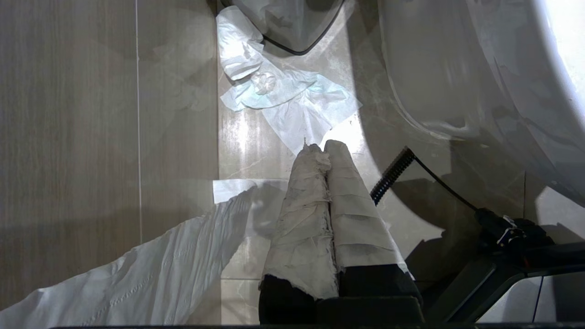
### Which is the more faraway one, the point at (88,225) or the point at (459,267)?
The point at (459,267) is farther.

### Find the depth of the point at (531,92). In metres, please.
0.213 m.

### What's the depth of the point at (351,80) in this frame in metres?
Maybe 0.582 m.

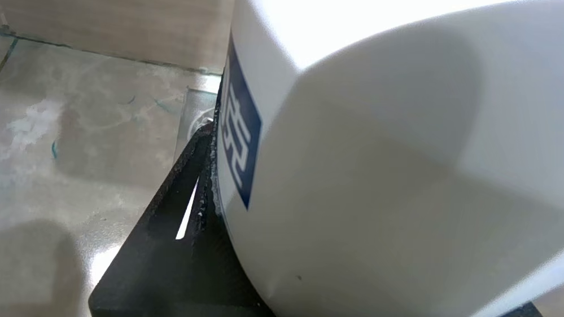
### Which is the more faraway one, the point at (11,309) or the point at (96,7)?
The point at (96,7) is farther.

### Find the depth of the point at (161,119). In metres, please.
0.342 m.

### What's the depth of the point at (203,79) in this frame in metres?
Maybe 0.381 m.

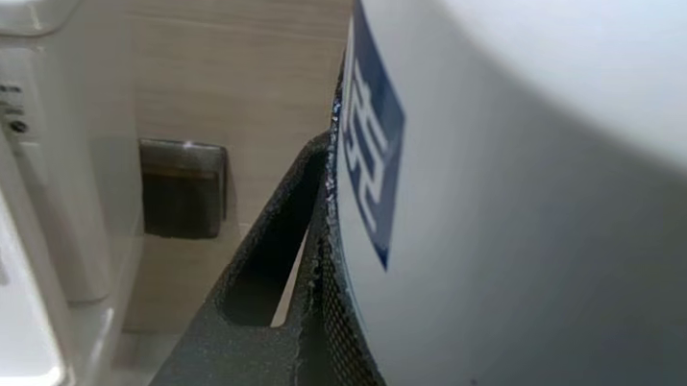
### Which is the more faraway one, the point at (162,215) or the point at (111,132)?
The point at (162,215) is farther.

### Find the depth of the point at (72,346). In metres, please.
0.502 m.

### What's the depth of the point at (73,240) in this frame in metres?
Maybe 0.485 m.

